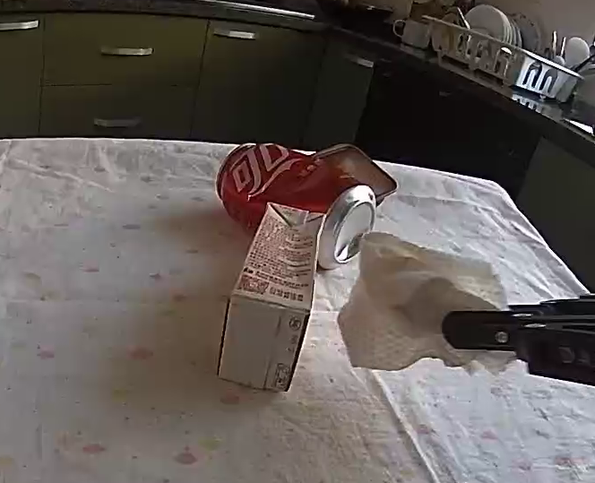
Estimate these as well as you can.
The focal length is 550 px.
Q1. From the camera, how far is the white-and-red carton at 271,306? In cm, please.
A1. 24.8 cm.

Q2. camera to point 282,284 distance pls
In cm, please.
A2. 26.6 cm.

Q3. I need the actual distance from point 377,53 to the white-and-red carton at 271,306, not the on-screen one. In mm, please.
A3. 1406 mm.

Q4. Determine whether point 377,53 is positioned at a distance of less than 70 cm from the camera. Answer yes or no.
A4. No.

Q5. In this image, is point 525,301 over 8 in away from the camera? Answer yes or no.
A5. Yes.

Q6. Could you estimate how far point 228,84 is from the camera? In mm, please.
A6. 1647 mm.

